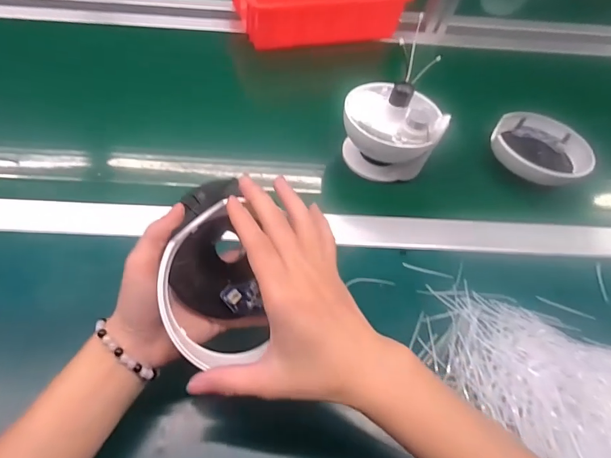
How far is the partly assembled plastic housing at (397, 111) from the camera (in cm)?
47.5
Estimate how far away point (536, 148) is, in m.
0.504
